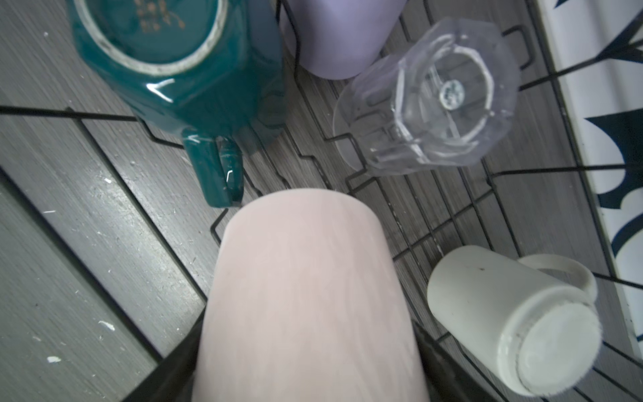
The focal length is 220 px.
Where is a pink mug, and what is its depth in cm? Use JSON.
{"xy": [306, 295], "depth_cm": 6.1}
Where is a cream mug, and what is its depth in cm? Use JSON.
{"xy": [505, 320], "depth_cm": 15.4}
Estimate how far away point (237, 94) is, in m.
0.094
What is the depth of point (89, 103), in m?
0.193
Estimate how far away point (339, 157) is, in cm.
21.8
